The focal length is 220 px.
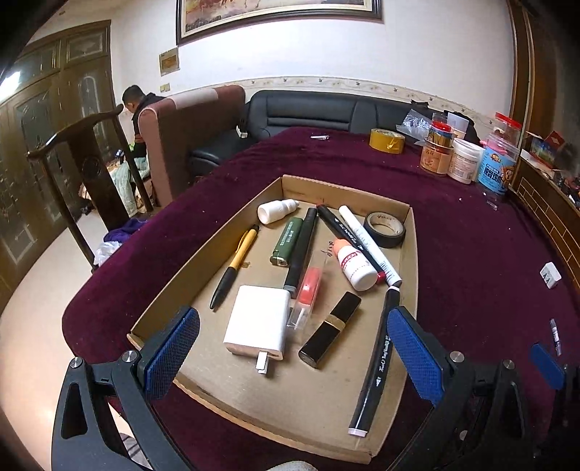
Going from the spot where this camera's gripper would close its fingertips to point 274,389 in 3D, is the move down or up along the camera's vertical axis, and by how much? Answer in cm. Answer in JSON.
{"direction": "down", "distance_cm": 7.7}

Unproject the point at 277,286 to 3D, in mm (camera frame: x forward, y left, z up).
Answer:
(222, 14, -42)

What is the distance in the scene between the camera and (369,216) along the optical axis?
0.939ft

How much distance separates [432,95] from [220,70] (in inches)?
70.94

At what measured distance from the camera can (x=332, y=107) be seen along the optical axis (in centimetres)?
131.8

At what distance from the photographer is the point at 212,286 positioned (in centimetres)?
22.2

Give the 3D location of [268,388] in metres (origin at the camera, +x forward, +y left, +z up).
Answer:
(0.147, 0.017, -0.111)

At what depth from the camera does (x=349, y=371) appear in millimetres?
156

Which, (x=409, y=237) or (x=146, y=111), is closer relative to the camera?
(x=409, y=237)

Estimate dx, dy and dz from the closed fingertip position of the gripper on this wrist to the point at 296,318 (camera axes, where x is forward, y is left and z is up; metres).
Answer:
(0.060, -0.005, -0.031)

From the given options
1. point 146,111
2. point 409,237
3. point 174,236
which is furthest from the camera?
point 146,111

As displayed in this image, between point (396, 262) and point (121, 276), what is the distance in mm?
343

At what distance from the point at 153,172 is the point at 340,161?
4.082ft

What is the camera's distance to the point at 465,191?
0.409 metres

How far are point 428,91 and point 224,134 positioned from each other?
160.9 cm

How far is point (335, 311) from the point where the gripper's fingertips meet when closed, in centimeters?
6.6

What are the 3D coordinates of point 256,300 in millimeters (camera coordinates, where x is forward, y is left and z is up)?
(179, 28, -46)

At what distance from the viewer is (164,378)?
65mm

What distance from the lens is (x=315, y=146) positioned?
556 mm

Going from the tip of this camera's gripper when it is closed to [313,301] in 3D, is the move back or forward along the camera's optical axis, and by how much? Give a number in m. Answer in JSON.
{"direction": "forward", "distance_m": 0.065}

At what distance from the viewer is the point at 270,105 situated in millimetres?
1430

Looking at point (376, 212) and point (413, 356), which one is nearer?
point (413, 356)

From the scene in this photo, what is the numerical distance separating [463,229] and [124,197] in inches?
69.03

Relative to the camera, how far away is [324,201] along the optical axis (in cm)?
32.8

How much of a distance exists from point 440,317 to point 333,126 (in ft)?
4.910

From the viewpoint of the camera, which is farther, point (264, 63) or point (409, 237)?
point (264, 63)

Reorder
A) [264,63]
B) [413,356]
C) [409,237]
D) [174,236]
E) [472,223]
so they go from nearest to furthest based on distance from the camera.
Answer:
[413,356], [409,237], [174,236], [472,223], [264,63]
